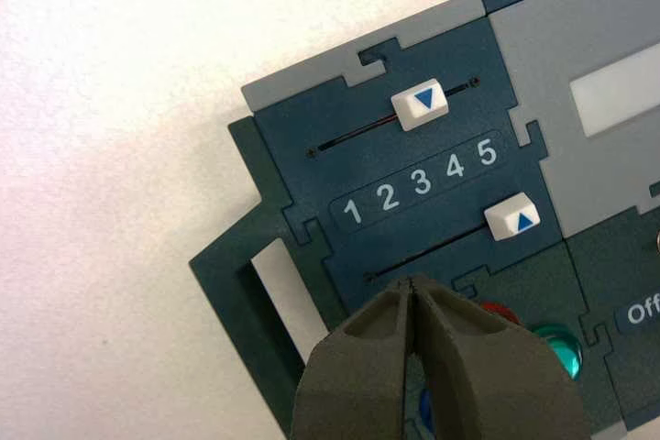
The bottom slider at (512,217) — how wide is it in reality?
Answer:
19mm
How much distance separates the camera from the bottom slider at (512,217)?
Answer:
153mm
